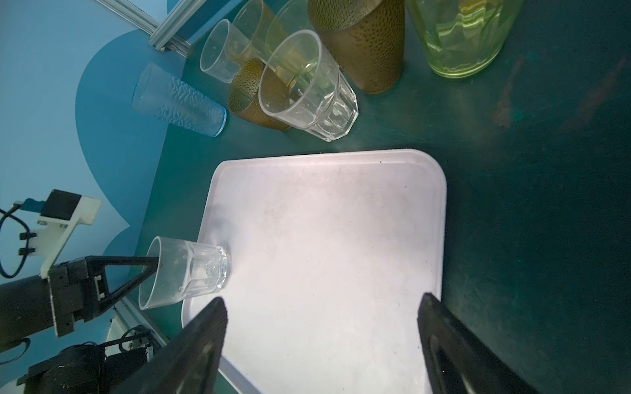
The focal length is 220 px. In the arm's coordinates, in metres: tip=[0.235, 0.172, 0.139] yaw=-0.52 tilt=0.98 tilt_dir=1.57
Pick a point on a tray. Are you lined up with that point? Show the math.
Tray: at (329, 226)
Spot straight below the gripper: (402, 285)
Offset right in the image ~ -0.072 m
Offset up in the image ~ 0.054 m
Image right, in the arm's axes = (cos(yaw), sin(yaw)) = (cos(-0.52), sin(-0.52)) = (0.868, -0.497)
Image up, in the arm's axes = (-sin(yaw), cos(yaw)) = (0.497, 0.868)
Move = offset right * image right + offset up * image up = -0.072 * (0.868, -0.497) + 0.054 * (0.497, 0.868) = (-0.036, 0.083) m
Target = tip + move = (0.235, 0.172) + (-0.036, 0.083) = (0.199, 0.255) m
Length of the move = sqrt((-0.036)**2 + 0.083**2) = 0.090 m
Lined up (within 0.02 m)? 0.090 >= 0.02, so no
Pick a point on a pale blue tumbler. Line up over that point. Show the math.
Pale blue tumbler: at (165, 99)
Spot straight below the gripper: (402, 285)
Offset right in the image ~ -0.322 m
Offset up in the image ~ 0.263 m
Image right, in the arm's axes = (cos(yaw), sin(yaw)) = (cos(-0.52), sin(-0.52)) = (0.868, -0.497)
Image up, in the arm's axes = (-sin(yaw), cos(yaw)) = (0.497, 0.868)
Move = offset right * image right + offset up * image up = -0.322 * (0.868, -0.497) + 0.263 * (0.497, 0.868) = (-0.149, 0.388) m
Target = tip + move = (0.235, 0.172) + (-0.149, 0.388) = (0.086, 0.560) m
Length of the move = sqrt((-0.149)**2 + 0.388**2) = 0.416 m
Lined up before moving (within 0.02 m)? 0.416 >= 0.02, so no
